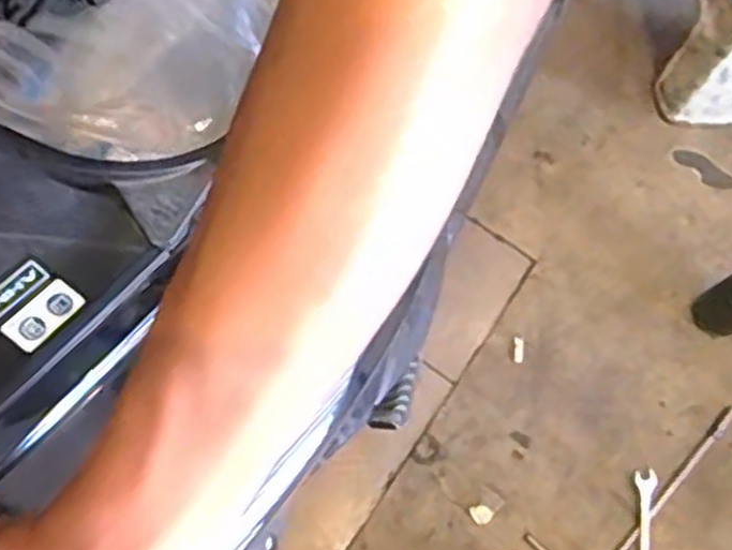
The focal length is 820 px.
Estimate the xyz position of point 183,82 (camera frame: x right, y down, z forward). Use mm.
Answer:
(-106, -112, 476)

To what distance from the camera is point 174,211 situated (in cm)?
33.7

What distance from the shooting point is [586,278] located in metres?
1.142

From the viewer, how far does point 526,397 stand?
1.100 metres

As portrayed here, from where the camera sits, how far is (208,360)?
21.7 centimetres

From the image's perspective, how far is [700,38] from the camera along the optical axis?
113.8 centimetres

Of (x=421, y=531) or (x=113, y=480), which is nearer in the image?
(x=113, y=480)

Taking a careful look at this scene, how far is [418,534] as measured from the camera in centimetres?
103.8

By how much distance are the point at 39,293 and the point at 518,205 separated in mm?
927

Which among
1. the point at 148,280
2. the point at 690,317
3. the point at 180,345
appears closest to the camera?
the point at 180,345

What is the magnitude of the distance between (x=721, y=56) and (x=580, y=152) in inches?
8.44

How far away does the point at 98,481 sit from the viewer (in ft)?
0.737

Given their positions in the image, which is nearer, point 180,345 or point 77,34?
point 180,345

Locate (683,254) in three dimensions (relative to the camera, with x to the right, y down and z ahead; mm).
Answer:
(438, -27, 1154)

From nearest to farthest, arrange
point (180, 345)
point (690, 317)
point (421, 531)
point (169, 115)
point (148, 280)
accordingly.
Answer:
point (180, 345), point (148, 280), point (169, 115), point (421, 531), point (690, 317)

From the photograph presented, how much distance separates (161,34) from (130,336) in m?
0.235

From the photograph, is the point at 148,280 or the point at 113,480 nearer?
the point at 113,480

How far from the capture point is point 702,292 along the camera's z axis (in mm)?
1137

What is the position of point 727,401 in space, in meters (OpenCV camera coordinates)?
(0.489, 0.173, 1.127)

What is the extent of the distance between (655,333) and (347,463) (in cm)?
46.0

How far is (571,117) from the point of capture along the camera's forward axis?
1.221 meters

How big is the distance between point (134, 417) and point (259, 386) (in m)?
0.036

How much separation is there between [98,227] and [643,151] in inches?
40.30
